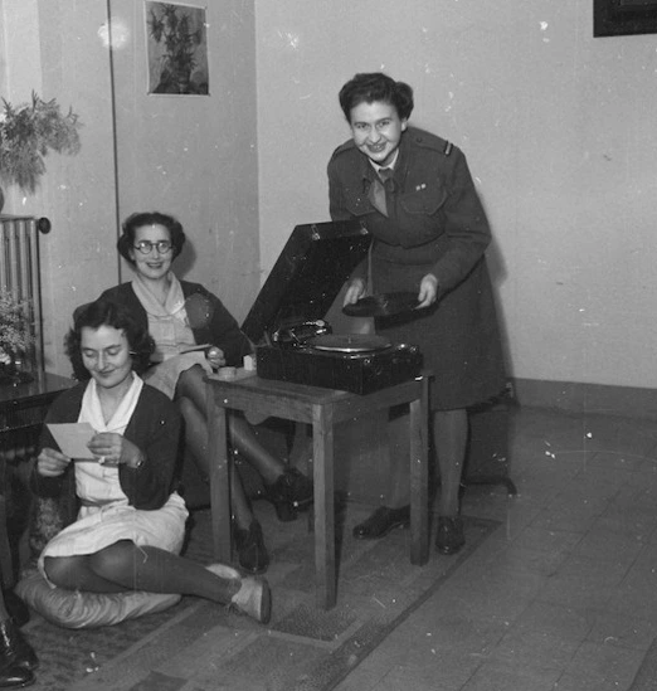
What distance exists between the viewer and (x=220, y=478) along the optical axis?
3.06m

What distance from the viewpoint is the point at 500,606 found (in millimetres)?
2902

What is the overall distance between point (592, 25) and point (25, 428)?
3.23 meters

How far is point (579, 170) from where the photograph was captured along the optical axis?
4.93m

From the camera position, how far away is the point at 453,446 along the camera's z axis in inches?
135

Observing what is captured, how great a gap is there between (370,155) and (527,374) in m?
2.31

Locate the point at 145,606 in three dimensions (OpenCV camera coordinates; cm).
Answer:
(-50, 72, 282)

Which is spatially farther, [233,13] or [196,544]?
[233,13]

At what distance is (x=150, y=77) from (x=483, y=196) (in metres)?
1.86

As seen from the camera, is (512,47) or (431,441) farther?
(512,47)

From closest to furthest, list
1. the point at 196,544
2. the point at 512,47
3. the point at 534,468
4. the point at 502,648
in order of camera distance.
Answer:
the point at 502,648 → the point at 196,544 → the point at 534,468 → the point at 512,47

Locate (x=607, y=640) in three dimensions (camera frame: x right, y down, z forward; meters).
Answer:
(0.73, 0.77, 2.68)

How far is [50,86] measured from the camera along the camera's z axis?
361 centimetres

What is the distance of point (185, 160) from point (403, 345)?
1.65 meters

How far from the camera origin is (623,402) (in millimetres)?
4885

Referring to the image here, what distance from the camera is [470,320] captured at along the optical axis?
338 cm

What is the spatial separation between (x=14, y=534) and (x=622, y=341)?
3043mm

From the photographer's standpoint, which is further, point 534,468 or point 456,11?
point 456,11

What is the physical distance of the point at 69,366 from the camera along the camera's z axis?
3859mm

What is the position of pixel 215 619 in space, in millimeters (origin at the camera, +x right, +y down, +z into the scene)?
(-311, 757, 2829)

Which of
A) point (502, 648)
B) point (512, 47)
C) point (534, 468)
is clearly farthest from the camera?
point (512, 47)

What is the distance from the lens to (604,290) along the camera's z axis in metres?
4.95

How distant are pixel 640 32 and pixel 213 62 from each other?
197cm
